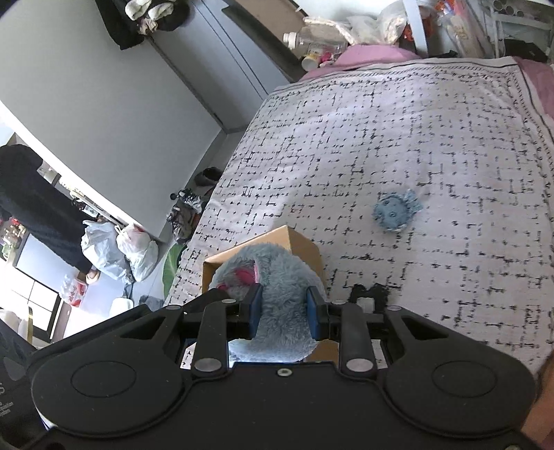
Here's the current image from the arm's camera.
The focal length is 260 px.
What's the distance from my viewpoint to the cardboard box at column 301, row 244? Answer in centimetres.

32.0

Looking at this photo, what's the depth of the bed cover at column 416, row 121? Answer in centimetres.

41.1

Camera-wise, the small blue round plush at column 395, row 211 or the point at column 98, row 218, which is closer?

small blue round plush at column 395, row 211

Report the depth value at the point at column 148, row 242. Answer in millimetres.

1342

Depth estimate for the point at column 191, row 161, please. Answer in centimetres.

156.8

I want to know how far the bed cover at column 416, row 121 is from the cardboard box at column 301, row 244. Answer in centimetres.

32.9

